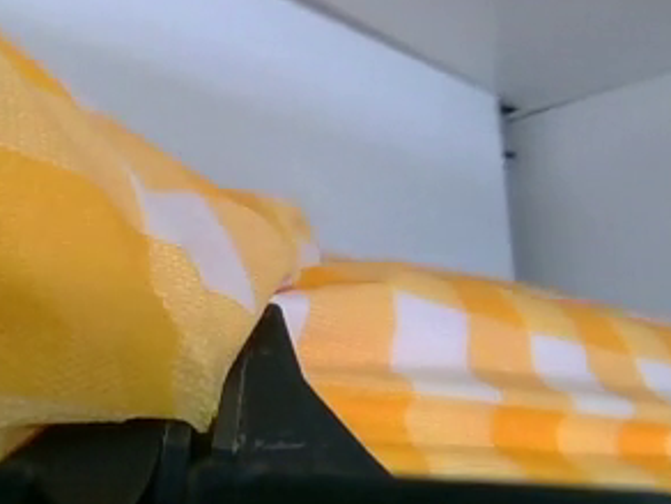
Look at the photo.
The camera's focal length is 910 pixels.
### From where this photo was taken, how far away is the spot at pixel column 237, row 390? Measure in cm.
~10.1 cm

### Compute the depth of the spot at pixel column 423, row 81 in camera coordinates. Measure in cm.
~99.0 cm

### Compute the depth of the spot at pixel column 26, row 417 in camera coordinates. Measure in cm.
~9.1 cm

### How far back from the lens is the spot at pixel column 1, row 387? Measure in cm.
~9.1 cm

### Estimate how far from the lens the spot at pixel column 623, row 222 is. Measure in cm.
~103.3 cm

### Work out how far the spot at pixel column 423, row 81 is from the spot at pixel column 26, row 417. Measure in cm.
~93.0 cm

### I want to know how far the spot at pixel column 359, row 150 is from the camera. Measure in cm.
~88.5 cm

